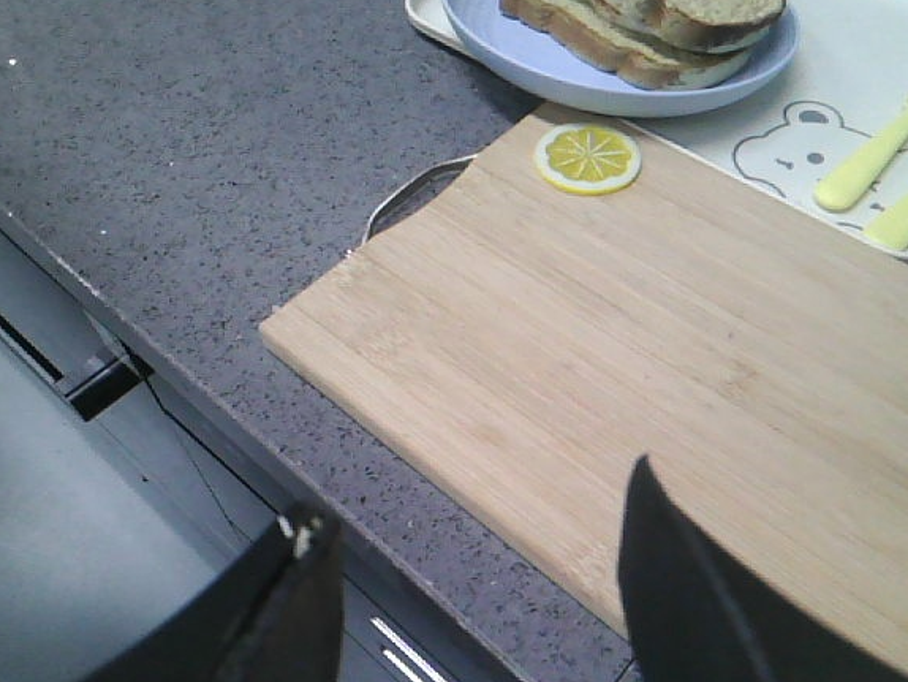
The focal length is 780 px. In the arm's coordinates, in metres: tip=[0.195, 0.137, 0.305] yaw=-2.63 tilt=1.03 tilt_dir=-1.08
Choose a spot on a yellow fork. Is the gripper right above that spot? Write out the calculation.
Yellow fork: pixel (885, 144)
Going straight down, the gripper lands: below the image
Gap right in the image ~ 0.244 m
Gap up in the image ~ 0.320 m
Image right, in the arm's axes = (cos(yaw), sin(yaw)) = (cos(-2.63), sin(-2.63)) = (-0.872, -0.490)
Image up, in the arm's axes = (-sin(yaw), cos(yaw)) = (0.490, -0.872)
Move = gap right * image right + gap up * image up = 0.244 * (-0.872, -0.490) + 0.320 * (0.490, -0.872) = (-0.056, -0.399) m
Goal = tip + move = (0.195, 0.137) + (-0.056, -0.399) = (0.139, -0.262) m
Length of the move = sqrt((-0.056)**2 + (-0.399)**2) = 0.403 m
Lined up (within 0.02 m)? 0.403 >= 0.02, so no
